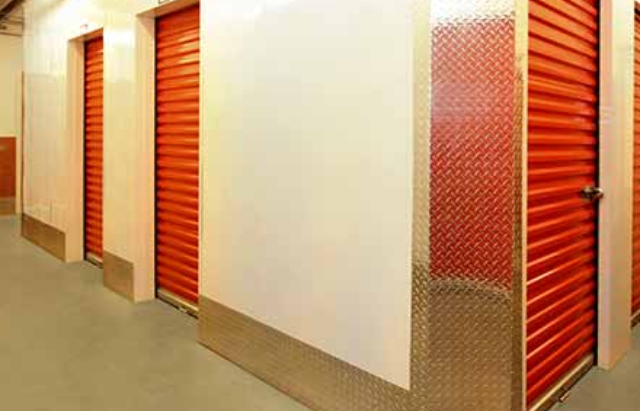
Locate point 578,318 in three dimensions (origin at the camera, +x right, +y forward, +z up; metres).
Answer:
(1.66, 2.76, -0.72)

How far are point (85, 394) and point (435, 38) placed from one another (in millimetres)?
2759

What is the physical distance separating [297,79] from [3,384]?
8.38ft

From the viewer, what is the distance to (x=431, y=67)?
73.9 inches

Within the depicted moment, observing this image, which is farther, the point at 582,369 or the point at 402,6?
the point at 582,369

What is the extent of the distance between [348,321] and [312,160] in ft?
2.90

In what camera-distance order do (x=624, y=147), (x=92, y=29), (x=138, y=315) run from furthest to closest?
1. (x=92, y=29)
2. (x=138, y=315)
3. (x=624, y=147)

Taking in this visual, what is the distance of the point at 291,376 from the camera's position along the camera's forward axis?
265cm

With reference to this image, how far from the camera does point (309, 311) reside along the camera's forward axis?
8.33 ft

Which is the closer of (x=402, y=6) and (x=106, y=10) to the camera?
(x=402, y=6)

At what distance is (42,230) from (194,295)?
3693 mm

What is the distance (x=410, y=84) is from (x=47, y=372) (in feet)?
9.44

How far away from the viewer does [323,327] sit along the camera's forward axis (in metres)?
2.46

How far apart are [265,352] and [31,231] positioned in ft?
18.4

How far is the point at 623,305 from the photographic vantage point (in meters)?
3.01

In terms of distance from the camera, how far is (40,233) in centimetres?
655

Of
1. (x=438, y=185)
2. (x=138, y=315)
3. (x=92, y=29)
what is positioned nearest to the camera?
(x=438, y=185)

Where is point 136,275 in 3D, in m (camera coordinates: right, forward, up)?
(-1.67, 4.29, -0.63)

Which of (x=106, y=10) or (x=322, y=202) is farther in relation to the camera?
(x=106, y=10)

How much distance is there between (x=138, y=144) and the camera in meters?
4.21

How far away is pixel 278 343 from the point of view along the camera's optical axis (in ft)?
9.00

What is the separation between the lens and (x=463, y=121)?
187cm

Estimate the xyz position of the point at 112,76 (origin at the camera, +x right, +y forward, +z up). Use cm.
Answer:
(-202, 447, 129)
